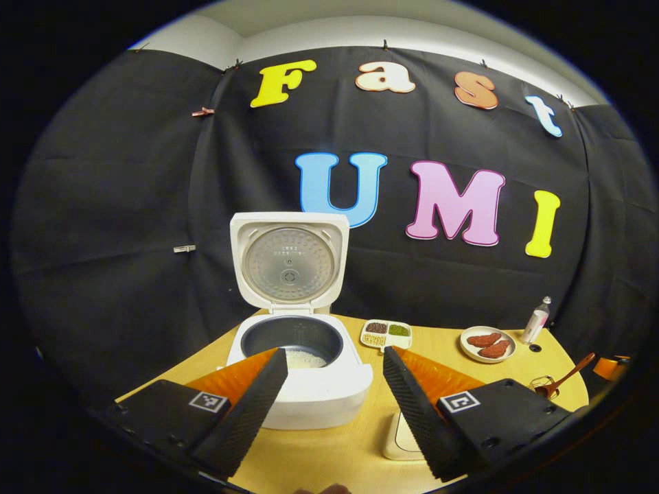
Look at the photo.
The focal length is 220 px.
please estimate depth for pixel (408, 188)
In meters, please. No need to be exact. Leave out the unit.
0.69
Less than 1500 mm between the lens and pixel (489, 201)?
yes
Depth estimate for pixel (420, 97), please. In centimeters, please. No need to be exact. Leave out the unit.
59
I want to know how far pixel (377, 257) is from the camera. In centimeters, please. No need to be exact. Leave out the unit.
76
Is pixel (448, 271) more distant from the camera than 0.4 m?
yes
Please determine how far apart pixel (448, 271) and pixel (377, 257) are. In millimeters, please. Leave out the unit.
268
